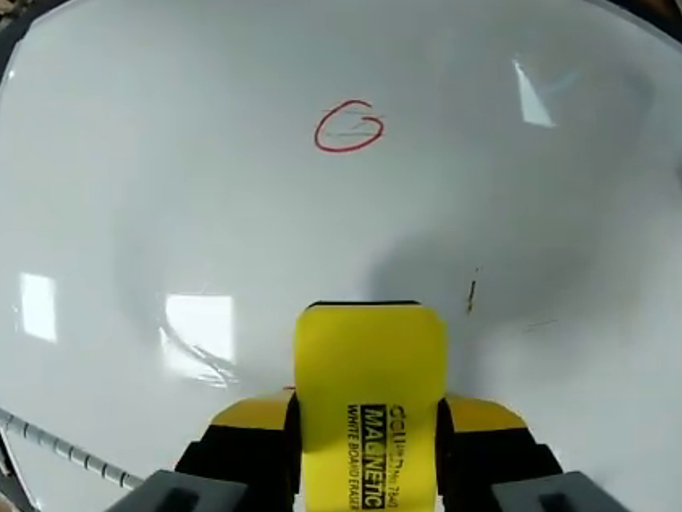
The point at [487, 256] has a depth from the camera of 16.8 centimetres.
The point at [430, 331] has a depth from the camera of 9.7 centimetres.
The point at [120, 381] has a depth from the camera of 18.0 centimetres.
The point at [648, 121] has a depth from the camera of 15.8 centimetres.
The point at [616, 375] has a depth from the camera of 16.5 centimetres.
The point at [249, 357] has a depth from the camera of 17.5 centimetres.
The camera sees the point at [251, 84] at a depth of 17.3 centimetres.
